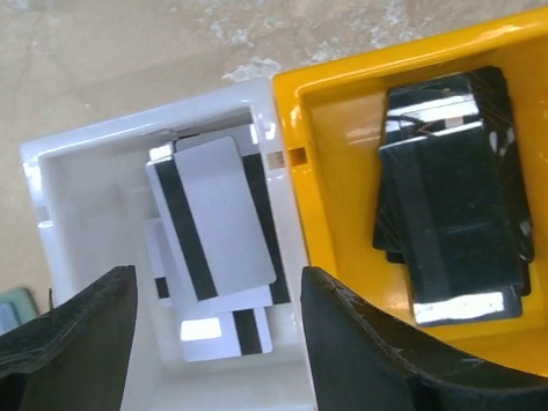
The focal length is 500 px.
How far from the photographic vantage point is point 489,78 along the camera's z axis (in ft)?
0.853

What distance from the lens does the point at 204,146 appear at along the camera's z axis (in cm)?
27.8

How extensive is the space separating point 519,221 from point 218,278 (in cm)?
16.1

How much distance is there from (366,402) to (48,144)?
0.623 feet

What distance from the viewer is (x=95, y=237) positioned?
254 millimetres

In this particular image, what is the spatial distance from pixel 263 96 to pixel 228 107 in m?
0.015

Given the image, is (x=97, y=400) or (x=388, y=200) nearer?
(x=97, y=400)

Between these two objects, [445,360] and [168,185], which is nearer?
[445,360]

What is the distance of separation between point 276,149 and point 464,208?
114 mm

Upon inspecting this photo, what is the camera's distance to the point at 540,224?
0.260 metres

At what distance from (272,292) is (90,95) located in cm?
16.0

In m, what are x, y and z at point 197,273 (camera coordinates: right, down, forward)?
(-0.045, 0.039, 0.288)

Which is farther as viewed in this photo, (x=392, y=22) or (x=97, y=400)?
(x=392, y=22)

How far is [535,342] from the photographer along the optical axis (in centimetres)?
26.9

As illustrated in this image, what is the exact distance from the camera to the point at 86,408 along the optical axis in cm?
8.9

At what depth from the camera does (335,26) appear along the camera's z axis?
0.274m

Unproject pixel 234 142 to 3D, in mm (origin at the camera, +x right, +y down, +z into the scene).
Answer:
(-22, -34, 275)

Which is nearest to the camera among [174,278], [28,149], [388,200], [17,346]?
[17,346]

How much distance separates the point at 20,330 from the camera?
0.088 meters

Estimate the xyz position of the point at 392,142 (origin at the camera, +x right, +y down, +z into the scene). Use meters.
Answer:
(0.060, -0.032, 0.265)

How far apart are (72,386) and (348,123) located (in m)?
0.223

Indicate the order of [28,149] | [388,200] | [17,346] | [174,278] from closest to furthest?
[17,346]
[28,149]
[388,200]
[174,278]

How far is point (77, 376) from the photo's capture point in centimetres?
8.3
